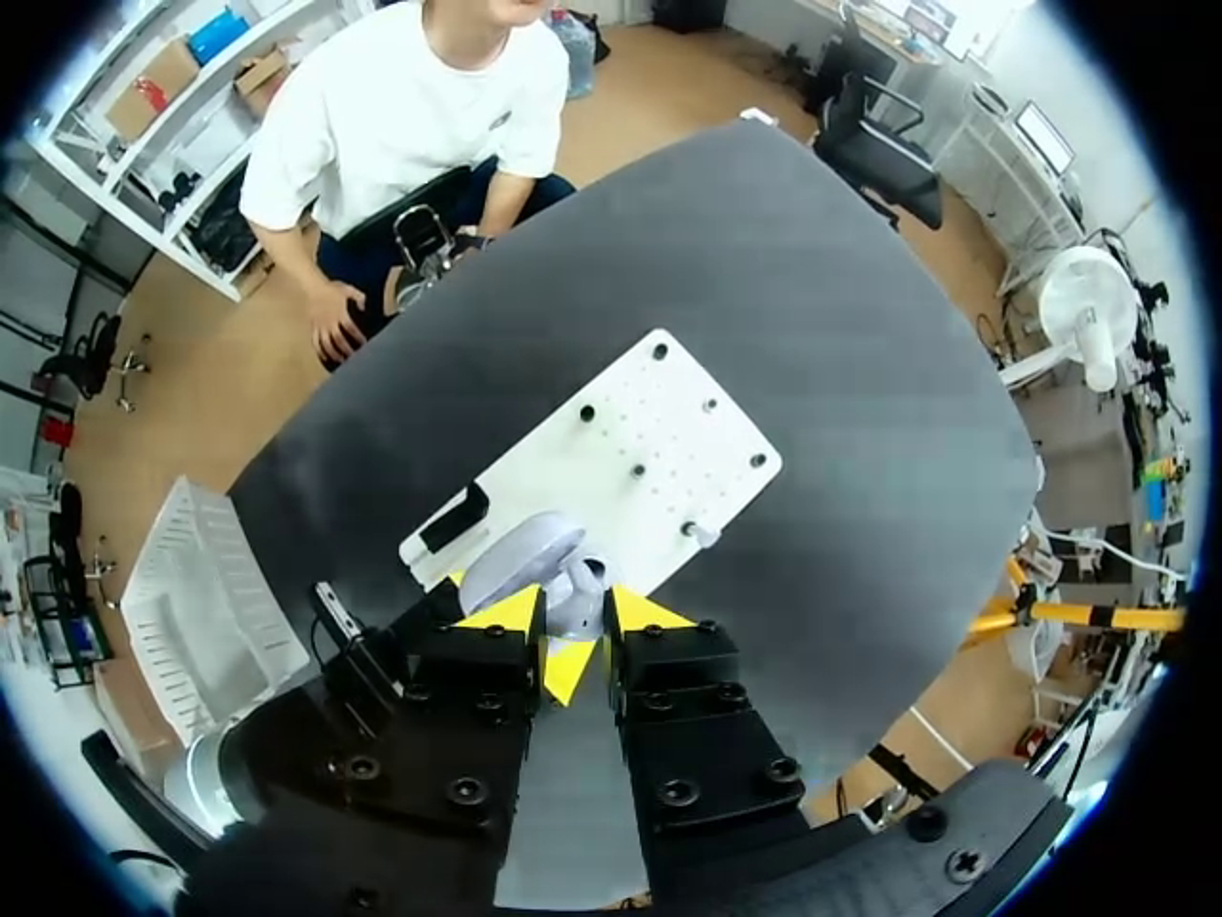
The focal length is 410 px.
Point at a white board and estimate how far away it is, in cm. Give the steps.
Location: (663, 419)
Edges: (528, 434), (657, 587)
Size in the image = √((657 - 528)² + (587 - 434)²) = 200 px
Physical size ≈ 16.0 cm
Distance = focal length · physical size / size in the image = 410 · 16.0 / 200 = 32.8 cm
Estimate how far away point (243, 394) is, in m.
1.18
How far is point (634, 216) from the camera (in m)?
0.36
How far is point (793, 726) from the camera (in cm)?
27.7
